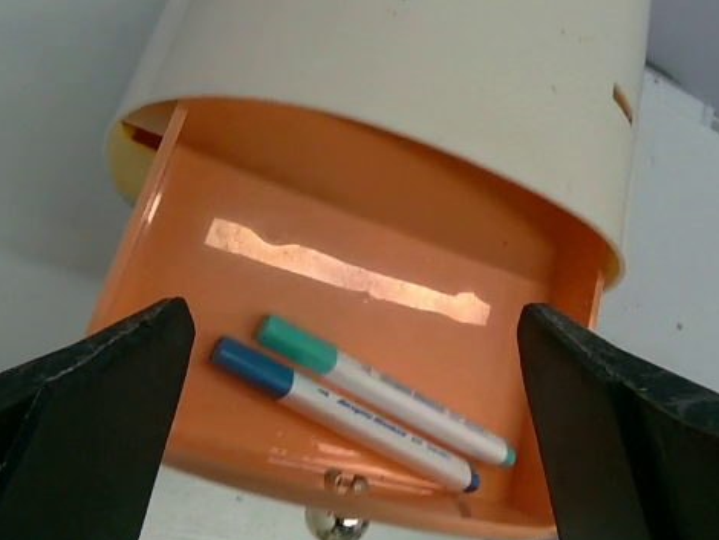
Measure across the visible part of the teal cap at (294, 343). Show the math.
True size ~ 3.2 cm
Edges: (260, 325), (334, 365)
Size in the image = sqrt((334 - 260)**2 + (365 - 325)**2) = 84 px
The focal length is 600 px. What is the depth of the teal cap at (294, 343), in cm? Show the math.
Distance = focal length * true size / size in the image = 600 * 3.2 / 84 = 22.9 cm
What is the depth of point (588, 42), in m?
0.22
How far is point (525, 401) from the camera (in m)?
0.27
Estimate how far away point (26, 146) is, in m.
0.36
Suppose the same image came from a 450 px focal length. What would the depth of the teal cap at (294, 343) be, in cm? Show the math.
Distance = focal length * true size / size in the image = 450 * 3.2 / 84 = 17.1 cm
